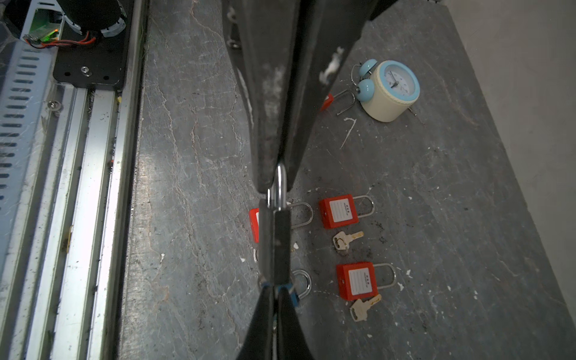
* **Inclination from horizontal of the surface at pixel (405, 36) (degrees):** 0
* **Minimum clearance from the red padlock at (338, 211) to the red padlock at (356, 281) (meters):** 0.045
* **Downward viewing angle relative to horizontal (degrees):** 66
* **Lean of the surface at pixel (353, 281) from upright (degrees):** 90
